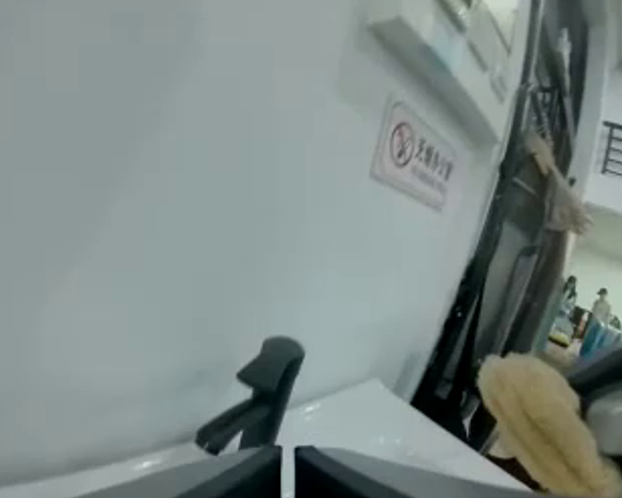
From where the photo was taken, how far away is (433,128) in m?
0.503

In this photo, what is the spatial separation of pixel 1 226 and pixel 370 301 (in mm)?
486

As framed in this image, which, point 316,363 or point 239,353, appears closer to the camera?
point 239,353

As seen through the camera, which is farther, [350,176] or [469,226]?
[469,226]

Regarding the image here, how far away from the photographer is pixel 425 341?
0.708 meters

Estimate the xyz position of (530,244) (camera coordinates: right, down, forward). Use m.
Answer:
(0.655, -0.031, 0.833)

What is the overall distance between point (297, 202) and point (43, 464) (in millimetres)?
404

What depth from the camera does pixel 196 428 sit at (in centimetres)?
32.0

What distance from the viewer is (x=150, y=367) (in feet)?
0.874

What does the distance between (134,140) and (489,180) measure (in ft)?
2.305

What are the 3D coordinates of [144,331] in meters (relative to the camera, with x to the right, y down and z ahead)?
(-0.159, 0.076, 0.257)

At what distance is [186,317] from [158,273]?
0.058 meters

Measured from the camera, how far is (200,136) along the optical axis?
25.7 cm

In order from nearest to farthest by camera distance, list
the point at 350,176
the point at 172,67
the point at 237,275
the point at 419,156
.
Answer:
the point at 172,67 → the point at 237,275 → the point at 350,176 → the point at 419,156

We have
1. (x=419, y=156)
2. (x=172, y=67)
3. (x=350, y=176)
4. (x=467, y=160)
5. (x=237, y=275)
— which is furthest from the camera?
(x=467, y=160)

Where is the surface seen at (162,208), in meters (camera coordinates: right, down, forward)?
(-0.128, -0.038, 0.249)

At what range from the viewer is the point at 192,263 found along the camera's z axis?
0.920 ft

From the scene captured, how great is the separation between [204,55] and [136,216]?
0.151m

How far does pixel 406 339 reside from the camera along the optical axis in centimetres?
64.1

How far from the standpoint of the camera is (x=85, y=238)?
20.6 cm

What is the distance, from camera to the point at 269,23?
0.882ft

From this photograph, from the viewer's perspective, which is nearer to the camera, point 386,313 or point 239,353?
point 239,353

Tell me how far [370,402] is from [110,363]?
0.450m
